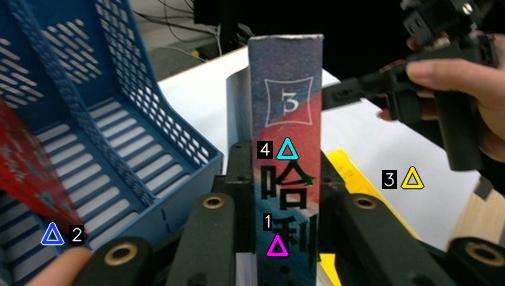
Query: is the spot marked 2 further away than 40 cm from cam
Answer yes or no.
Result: No.
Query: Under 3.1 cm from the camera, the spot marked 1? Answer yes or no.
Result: No.
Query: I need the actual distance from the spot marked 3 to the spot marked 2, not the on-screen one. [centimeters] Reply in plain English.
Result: Close to 47.6 cm.
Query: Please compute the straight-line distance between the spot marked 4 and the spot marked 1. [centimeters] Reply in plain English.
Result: It comes to 2.9 cm.
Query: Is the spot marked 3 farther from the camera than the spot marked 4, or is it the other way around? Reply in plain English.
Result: Looks like the spot marked 3.
